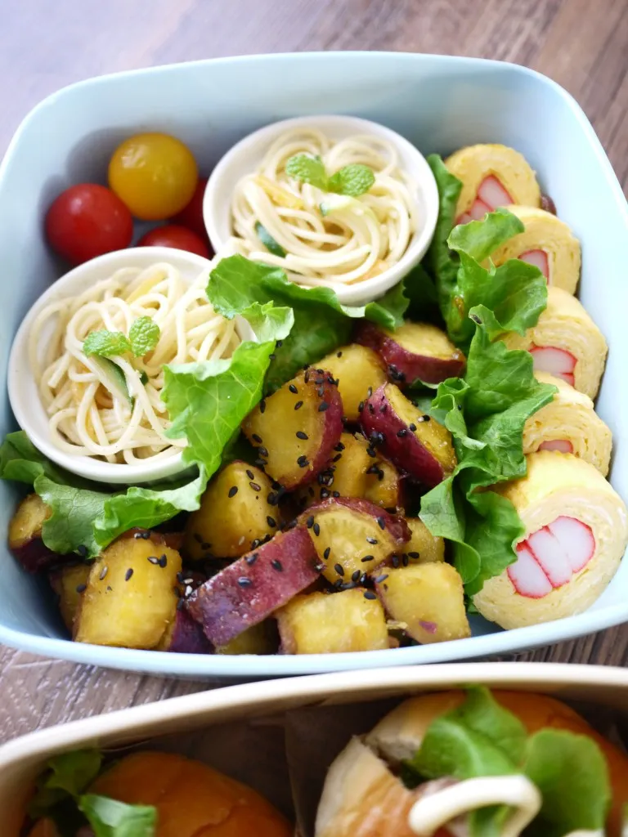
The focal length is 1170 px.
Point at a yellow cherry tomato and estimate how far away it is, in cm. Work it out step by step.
Position in the image: (153, 175)
Edge pixels: (118, 145), (186, 203)
Size in pixels = √((186 - 118)² + (203 - 145)²) = 89 px
Actual size ≈ 2.8 cm
Distance = focal length · actual size / size in pixels = 1170 · 2.8 / 89 = 36.8 cm
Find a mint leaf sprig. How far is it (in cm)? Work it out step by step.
Position in the image: (335, 182)
Edge pixels: (285, 166), (372, 184)
Size in pixels = √((372 - 285)² + (184 - 166)²) = 89 px
Actual size ≈ 2.7 cm
Distance = focal length · actual size / size in pixels = 1170 · 2.7 / 89 = 35.5 cm
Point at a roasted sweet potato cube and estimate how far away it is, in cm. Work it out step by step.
Position in the image: (254, 586)
Edge pixels: (201, 623), (311, 544)
Size in pixels = √((311 - 201)² + (623 - 544)²) = 135 px
Actual size ≈ 3.4 cm
Distance = focal length · actual size / size in pixels = 1170 · 3.4 / 135 = 29.5 cm
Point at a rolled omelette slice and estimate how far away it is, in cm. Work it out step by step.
Position in the image: (565, 343)
Edge pixels: (542, 313), (598, 387)
Size in pixels = √((598 - 542)² + (387 - 313)²) = 93 px
Actual size ≈ 2.7 cm
Distance = focal length · actual size / size in pixels = 1170 · 2.7 / 93 = 34.0 cm
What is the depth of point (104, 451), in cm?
31.9
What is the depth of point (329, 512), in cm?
30.4
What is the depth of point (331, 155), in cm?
36.0
